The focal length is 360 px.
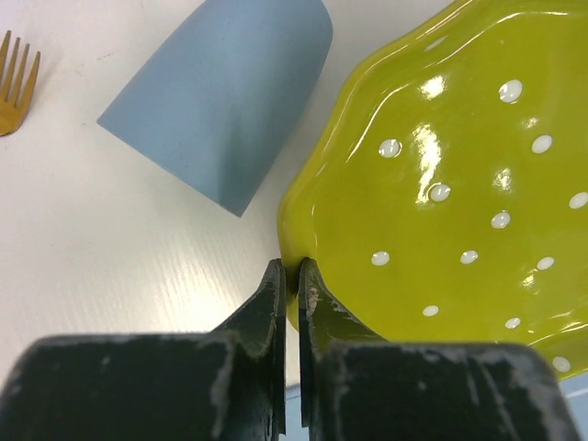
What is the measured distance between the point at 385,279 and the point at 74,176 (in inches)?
7.19

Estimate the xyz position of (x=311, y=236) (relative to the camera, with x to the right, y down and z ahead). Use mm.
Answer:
(5, 7, 148)

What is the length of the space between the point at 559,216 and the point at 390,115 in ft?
0.296

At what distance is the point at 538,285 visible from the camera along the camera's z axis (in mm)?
169

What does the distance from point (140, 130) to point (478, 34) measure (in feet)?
0.424

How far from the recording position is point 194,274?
0.217 meters

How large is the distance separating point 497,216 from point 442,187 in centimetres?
3.0

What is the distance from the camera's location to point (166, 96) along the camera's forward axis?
0.474ft

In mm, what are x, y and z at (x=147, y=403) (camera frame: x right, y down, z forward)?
(-13, 16, 30)

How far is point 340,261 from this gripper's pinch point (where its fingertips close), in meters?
0.021

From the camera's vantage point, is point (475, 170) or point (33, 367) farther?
point (475, 170)

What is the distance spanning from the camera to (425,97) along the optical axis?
13.0 centimetres

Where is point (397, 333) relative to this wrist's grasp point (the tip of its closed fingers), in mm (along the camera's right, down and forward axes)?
(49, 35, 22)

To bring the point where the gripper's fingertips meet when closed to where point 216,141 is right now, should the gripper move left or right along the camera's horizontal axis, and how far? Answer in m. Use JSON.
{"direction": "left", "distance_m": 0.032}

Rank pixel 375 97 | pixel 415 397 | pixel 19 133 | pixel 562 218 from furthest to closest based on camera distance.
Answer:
1. pixel 19 133
2. pixel 562 218
3. pixel 375 97
4. pixel 415 397

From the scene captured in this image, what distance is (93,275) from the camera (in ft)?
0.692

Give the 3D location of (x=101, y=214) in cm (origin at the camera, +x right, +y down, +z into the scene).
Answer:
(-11.6, -0.3, 20.9)

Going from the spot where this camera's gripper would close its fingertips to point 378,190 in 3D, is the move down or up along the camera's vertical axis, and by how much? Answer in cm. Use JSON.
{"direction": "up", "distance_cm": 3.1}

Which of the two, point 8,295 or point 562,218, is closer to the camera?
point 562,218

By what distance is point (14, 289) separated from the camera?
0.208 m

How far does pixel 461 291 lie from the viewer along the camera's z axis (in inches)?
6.60

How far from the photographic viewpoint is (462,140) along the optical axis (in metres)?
0.138

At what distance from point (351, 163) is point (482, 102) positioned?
0.174 ft

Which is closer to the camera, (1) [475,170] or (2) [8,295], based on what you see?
(1) [475,170]

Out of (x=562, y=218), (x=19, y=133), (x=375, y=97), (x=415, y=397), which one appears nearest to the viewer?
(x=415, y=397)

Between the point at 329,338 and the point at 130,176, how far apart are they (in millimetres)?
180

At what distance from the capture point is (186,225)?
0.214 m
